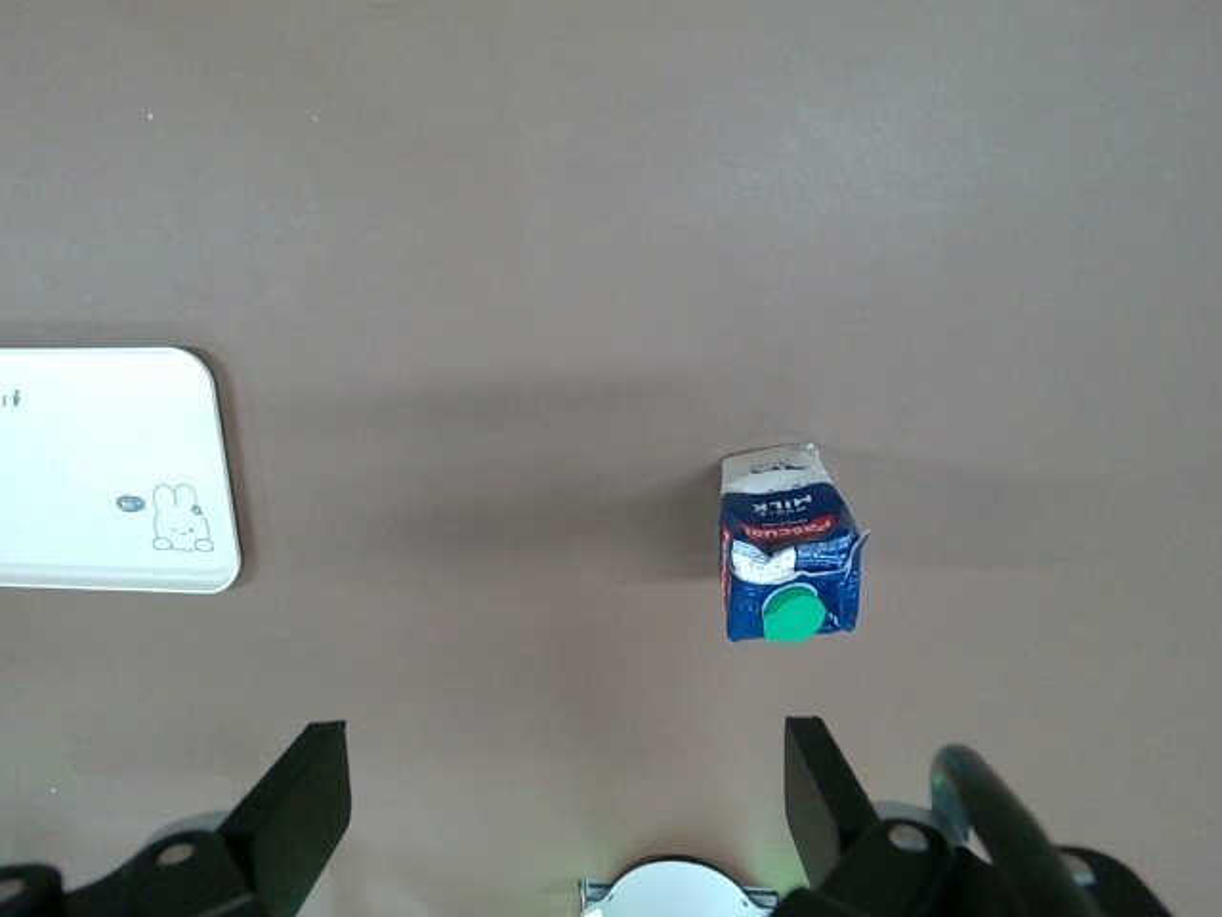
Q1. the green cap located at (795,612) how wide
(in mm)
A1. Approx. 34 mm.

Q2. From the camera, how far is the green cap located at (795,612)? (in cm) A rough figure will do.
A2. Approx. 39 cm.

